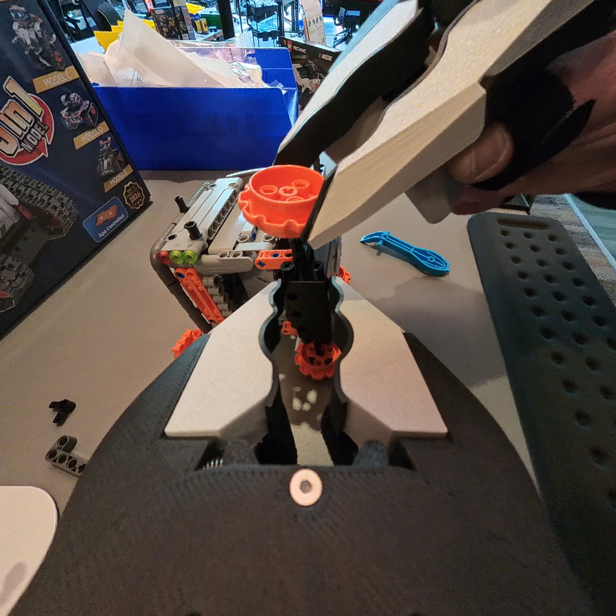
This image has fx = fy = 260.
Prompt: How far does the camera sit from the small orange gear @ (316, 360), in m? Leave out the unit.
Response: 0.182

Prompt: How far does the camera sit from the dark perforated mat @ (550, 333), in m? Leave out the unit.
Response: 0.208

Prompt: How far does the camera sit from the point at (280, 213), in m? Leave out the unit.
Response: 0.097

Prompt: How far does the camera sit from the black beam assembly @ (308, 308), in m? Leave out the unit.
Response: 0.144

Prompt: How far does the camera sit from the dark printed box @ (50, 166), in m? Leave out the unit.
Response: 0.228

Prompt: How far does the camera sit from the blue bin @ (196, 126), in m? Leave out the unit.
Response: 0.342

